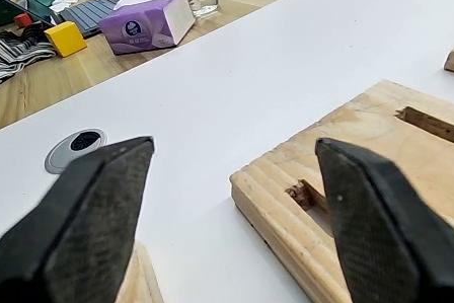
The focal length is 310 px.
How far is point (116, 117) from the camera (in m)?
0.317
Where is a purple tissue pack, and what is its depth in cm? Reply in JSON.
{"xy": [154, 24], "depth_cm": 45.3}
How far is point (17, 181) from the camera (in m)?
0.272
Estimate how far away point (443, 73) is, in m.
0.254
